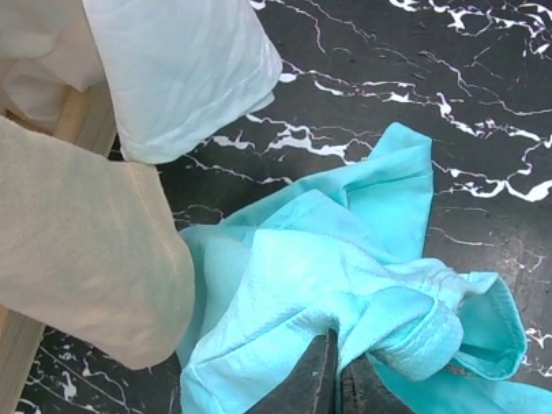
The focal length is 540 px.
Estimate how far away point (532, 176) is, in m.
0.438
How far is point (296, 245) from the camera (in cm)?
15.5
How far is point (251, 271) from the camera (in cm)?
15.9
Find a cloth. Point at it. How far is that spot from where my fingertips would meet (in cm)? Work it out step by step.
Where the fingertips would meet: pixel (337, 352), depth ~ 14.9 cm
Cloth: pixel (47, 229), depth ~ 18.1 cm
Ahead = object depth - fingertip depth = 18.1 - 14.9 = 3.2 cm
Right of the fingertips ~ -10.0 cm
Down from the fingertips ~ -3.8 cm
Straight-line distance = sqrt(ahead**2 + right**2 + down**2) = sqrt(3.2**2 + (-10.0)**2 + (-3.8)**2) = 11.2 cm
